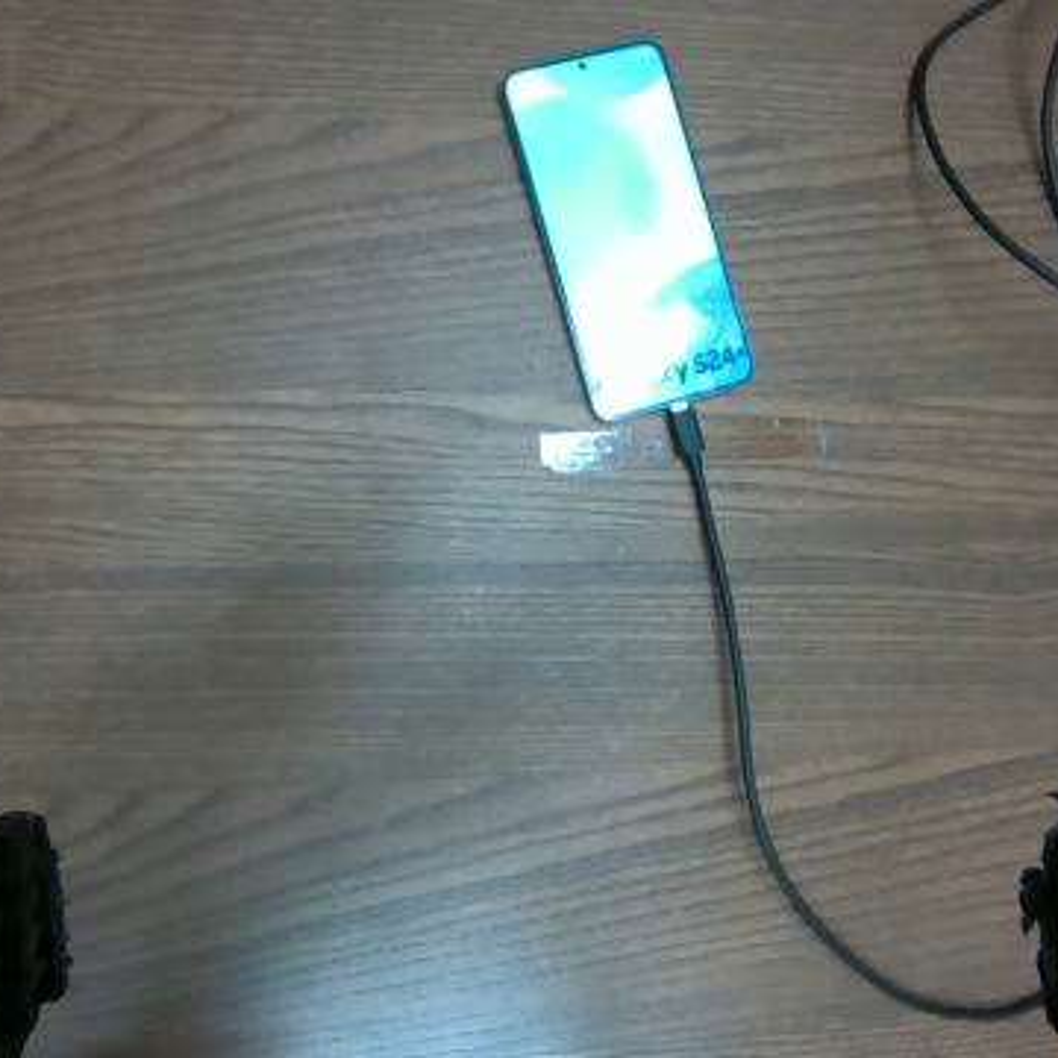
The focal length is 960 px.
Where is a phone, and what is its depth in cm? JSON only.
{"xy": [595, 116], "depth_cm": 41.4}
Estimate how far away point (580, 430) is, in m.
0.417
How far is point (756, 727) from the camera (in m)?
0.425
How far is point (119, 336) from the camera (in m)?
0.391
